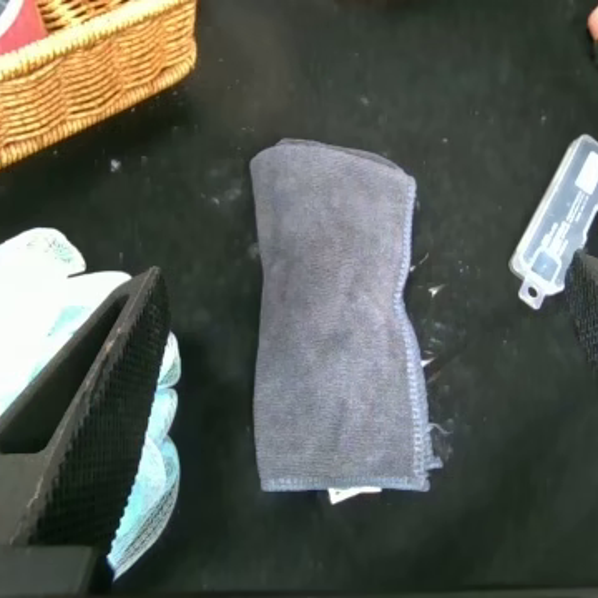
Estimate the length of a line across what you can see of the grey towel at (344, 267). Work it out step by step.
Real size ≈ 17.2 cm
Opposite edges: (343, 149), (347, 486)
Apparent size = sqrt((347 - 343)^2 + (486 - 149)^2) = 337 px
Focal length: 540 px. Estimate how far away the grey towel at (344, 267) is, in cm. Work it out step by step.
Distance from the camera = focal length * real size / apparent size = 540 * 17.2 / 337 = 27.6 cm
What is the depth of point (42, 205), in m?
0.274
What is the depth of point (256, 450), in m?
0.265
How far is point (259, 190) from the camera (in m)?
0.281
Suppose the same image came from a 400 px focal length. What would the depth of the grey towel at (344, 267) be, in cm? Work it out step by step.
Distance from the camera = focal length * real size / apparent size = 400 * 17.2 / 337 = 20.4 cm
